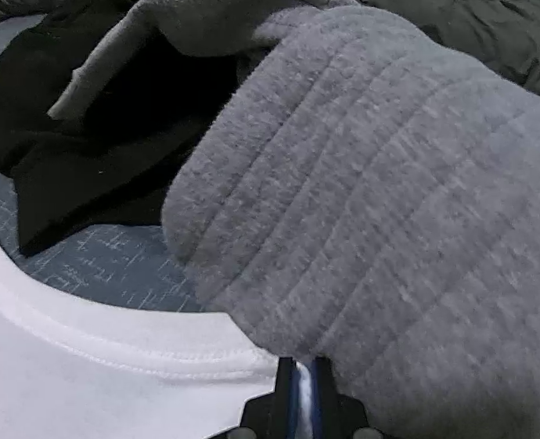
Query: So how far away from us is the shirt at <42, 389> in this picture?
Result: About 119 mm from the camera.
Query: Find how much deeper the dark quilt at <478, 6> is than the grey fleece at <449, 227> in this image.
Result: The gap is 268 mm.
Query: what depth is point <162, 320> at
Result: About 136 mm from the camera.
Query: How far does point <517, 207> lie from the point of view of this shot?
Result: 73 mm, roughly.
Query: Could you estimate how far point <180, 150> is from the camera?
Result: About 207 mm.
Query: From the camera, how far is point <247, 345>?
Result: Approximately 125 mm.
Query: Tell me if point <414, 263> is beyond 40 mm from the camera. Yes or no?
Result: Yes
Query: Give the 3D distance separating the dark quilt at <478, 6> and the shirt at <42, 389>.
Result: Around 562 mm.
